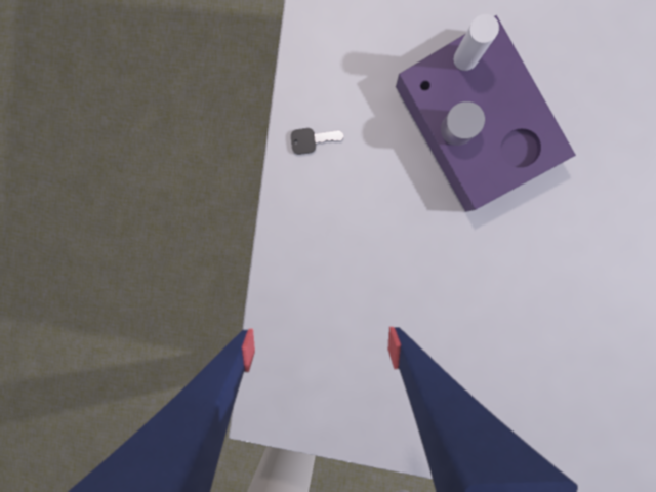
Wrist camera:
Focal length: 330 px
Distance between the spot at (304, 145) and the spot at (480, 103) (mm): 152
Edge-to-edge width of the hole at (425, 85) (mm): 9
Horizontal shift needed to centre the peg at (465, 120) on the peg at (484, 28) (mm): 57
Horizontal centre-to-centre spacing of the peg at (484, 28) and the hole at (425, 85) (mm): 38
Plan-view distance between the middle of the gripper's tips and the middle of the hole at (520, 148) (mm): 190
